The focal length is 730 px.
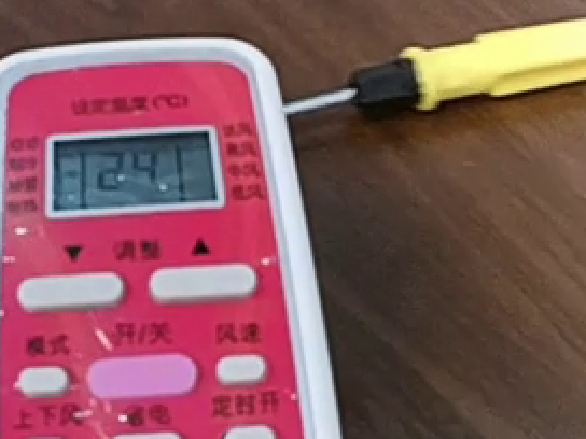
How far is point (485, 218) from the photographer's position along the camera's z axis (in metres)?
0.200

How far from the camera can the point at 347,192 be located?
20.4 centimetres

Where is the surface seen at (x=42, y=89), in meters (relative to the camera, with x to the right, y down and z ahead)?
(-0.042, -0.023, 0.118)

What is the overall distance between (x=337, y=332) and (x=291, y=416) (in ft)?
0.284

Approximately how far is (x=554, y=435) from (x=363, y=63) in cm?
12.7

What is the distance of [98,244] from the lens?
0.103 m

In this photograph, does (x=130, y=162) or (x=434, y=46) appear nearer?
(x=130, y=162)

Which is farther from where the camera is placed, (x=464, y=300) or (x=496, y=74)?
(x=496, y=74)

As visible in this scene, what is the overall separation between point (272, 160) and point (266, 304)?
0.026 metres

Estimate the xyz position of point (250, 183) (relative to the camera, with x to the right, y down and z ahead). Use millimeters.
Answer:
(-6, -5, 113)

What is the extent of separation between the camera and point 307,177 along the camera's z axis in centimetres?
20.6

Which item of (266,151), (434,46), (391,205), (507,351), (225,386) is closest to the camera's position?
(225,386)

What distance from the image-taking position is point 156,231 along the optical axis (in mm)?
106

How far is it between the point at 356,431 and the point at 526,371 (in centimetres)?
4.6

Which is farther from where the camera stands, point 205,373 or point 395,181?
point 395,181

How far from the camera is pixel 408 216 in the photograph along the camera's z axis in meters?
0.200

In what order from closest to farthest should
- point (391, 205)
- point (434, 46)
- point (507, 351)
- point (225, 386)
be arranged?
point (225, 386) → point (507, 351) → point (391, 205) → point (434, 46)

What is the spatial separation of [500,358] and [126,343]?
0.112 metres

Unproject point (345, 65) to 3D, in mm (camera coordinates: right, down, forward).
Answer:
(18, -49, 231)

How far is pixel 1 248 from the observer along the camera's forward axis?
0.101m

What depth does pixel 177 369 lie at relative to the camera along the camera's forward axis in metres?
0.095

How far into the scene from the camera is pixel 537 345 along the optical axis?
17.9 centimetres

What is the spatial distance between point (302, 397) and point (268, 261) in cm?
2.1
